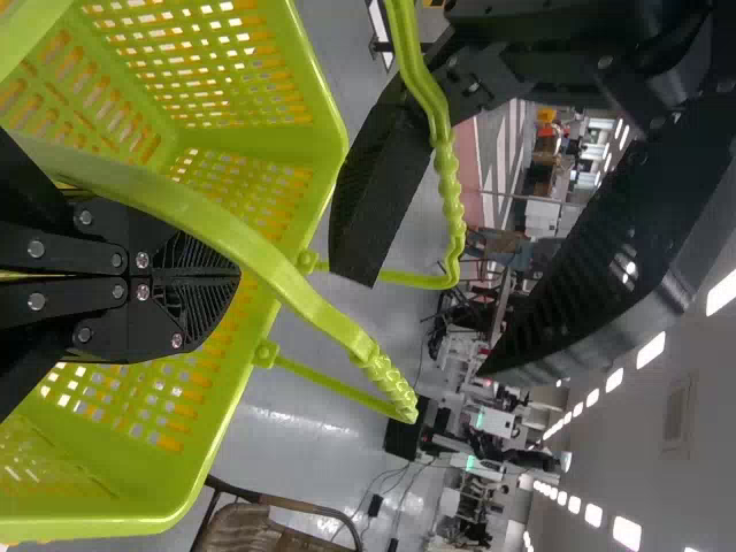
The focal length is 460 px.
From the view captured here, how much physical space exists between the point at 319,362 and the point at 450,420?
11.217 feet

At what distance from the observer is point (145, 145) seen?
1.423ft

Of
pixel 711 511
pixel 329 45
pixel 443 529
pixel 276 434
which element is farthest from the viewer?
pixel 443 529

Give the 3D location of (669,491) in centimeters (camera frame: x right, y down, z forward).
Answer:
(287.3, 212.0, 434.7)

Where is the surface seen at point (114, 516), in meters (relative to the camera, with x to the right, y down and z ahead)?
(-0.155, 0.146, 0.269)

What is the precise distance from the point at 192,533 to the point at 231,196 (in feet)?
6.219

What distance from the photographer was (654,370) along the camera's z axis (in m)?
5.547

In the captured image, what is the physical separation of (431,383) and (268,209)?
5.506 metres

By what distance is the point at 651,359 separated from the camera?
18.946 ft

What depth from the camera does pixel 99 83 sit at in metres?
0.383

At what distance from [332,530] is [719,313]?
13.191 ft

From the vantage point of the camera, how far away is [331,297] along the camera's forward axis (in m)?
2.613

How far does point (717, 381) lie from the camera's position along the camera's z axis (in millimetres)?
4015

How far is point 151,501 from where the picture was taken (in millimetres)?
305

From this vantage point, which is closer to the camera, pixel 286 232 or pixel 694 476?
pixel 286 232

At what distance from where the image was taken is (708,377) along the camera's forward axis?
417.5cm

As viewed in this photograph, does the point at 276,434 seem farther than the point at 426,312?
No

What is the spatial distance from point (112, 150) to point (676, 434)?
5.558m

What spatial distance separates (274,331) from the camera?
2.101m

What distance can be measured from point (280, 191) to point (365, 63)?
224.6 cm

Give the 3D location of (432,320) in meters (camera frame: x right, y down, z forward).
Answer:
(0.669, 0.526, 5.085)

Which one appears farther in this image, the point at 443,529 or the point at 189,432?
the point at 443,529

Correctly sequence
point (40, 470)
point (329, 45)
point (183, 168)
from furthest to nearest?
1. point (329, 45)
2. point (183, 168)
3. point (40, 470)
